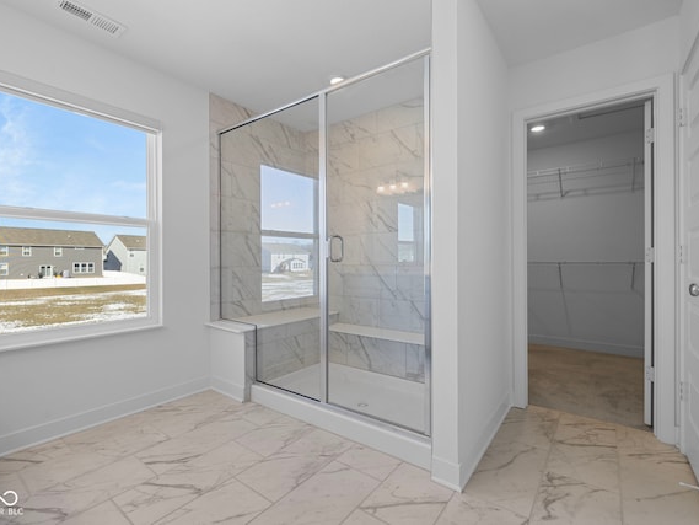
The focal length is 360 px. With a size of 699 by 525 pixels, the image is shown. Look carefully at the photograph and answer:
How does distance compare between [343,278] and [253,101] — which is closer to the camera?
[343,278]

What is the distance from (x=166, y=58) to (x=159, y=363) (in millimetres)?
2337

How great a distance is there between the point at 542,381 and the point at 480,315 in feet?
5.76

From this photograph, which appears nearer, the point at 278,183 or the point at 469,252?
the point at 469,252

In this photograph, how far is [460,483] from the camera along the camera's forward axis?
1735 mm

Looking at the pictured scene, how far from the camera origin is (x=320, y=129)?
2677 mm

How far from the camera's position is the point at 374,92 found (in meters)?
2.44

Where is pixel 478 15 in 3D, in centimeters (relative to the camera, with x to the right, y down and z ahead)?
(74, -140, 201)

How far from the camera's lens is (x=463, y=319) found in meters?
1.81

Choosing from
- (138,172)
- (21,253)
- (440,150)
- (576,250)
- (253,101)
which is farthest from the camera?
(576,250)

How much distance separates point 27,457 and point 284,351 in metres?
1.61

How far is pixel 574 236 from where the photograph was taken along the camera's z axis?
14.5ft

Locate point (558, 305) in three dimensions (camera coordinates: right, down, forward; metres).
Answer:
(2.71, 0.56, 4.56)

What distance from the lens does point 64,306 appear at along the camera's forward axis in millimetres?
2519

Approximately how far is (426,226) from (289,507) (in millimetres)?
1547

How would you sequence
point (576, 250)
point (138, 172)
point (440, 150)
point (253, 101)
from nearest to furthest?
point (440, 150)
point (138, 172)
point (253, 101)
point (576, 250)

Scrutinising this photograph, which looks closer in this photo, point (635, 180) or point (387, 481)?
point (387, 481)

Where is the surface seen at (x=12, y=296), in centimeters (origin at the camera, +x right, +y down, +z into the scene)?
(-208, 21, 228)

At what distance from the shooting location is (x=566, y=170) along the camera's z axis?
441 cm

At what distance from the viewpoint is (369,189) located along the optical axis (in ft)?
8.70

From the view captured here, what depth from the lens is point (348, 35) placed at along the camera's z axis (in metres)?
2.40

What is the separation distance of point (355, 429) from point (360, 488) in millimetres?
466

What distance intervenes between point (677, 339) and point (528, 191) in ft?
10.2
